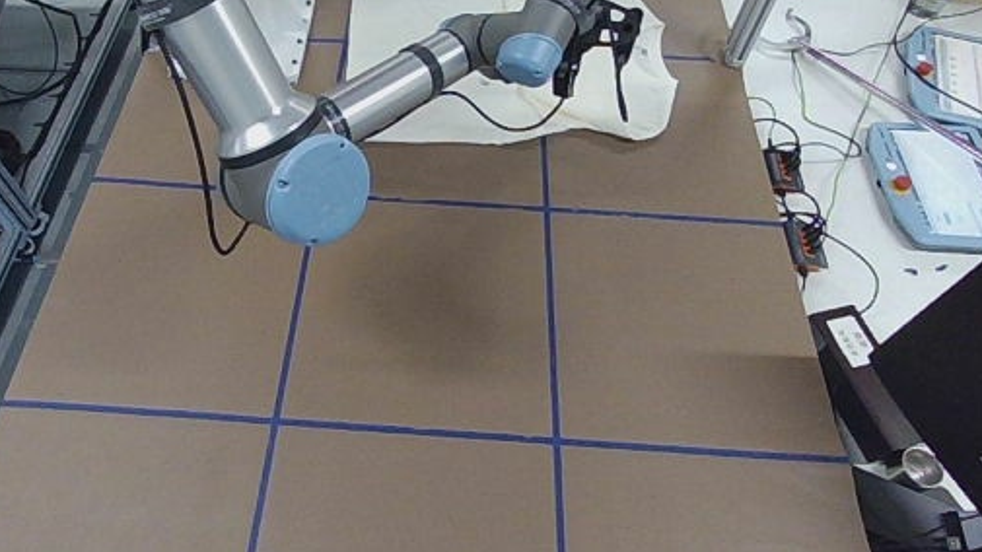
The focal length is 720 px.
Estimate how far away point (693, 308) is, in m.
1.131
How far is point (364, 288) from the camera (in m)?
1.147
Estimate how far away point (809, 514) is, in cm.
95.4
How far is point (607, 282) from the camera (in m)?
1.157
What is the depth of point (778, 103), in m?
1.536
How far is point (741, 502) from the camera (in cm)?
96.0
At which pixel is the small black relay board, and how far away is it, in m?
(784, 166), 1.382 m
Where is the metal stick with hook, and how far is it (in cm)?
(804, 43), 162.9 cm
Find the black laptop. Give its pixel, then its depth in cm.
(934, 414), 93.4 cm
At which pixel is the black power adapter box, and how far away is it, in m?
(846, 341), 1.139 m
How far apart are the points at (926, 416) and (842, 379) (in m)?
0.153
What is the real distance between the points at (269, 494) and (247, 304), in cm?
29.7
